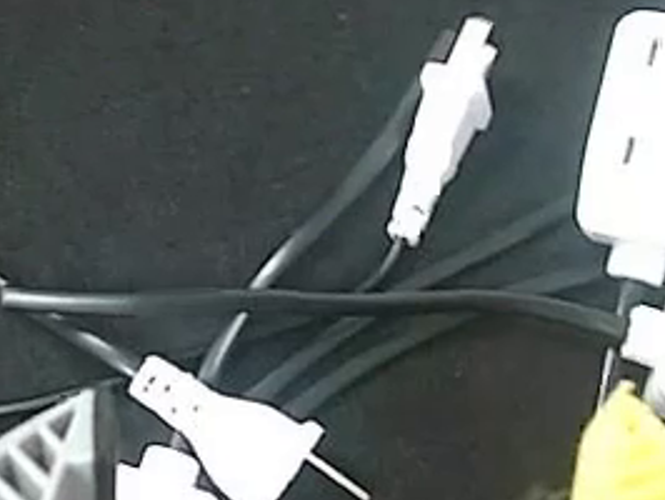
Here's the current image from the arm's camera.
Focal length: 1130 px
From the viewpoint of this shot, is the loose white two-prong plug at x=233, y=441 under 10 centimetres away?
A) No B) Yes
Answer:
A
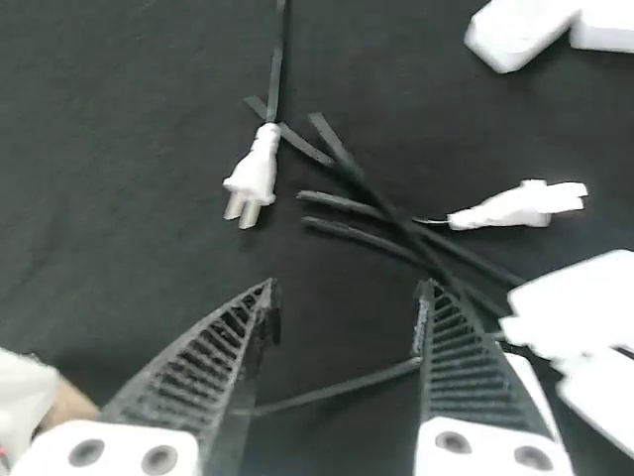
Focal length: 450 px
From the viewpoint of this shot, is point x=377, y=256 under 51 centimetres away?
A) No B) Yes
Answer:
B
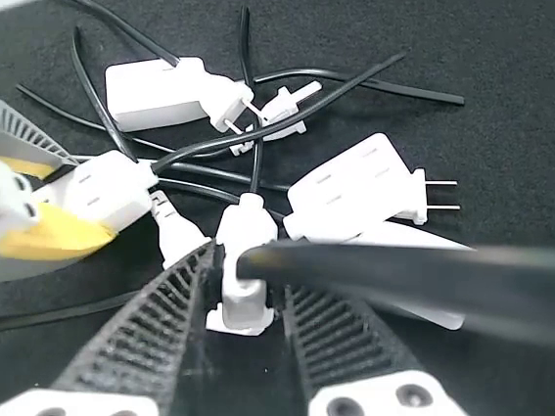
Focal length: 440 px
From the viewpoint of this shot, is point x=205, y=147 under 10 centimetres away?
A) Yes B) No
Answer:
B
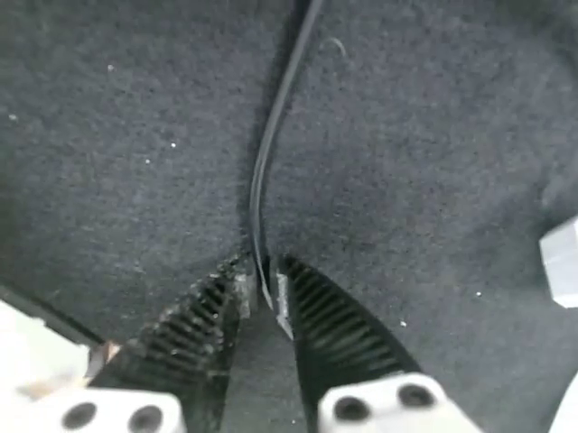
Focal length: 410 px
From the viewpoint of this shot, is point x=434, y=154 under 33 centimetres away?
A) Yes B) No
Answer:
A
